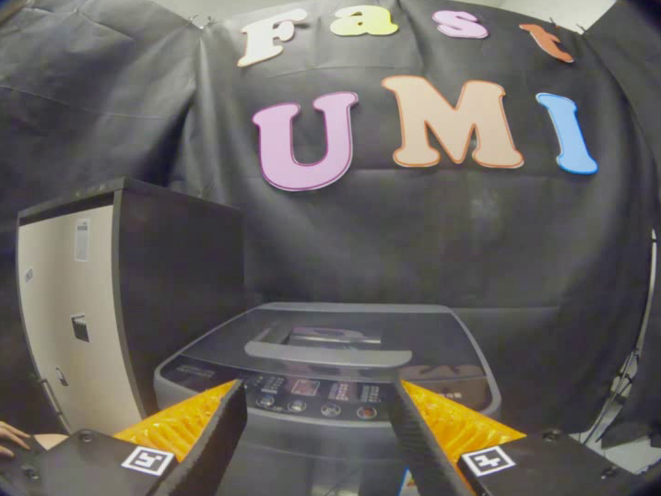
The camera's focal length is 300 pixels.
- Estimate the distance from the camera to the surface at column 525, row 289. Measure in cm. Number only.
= 59.8
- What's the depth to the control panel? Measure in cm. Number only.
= 24.6
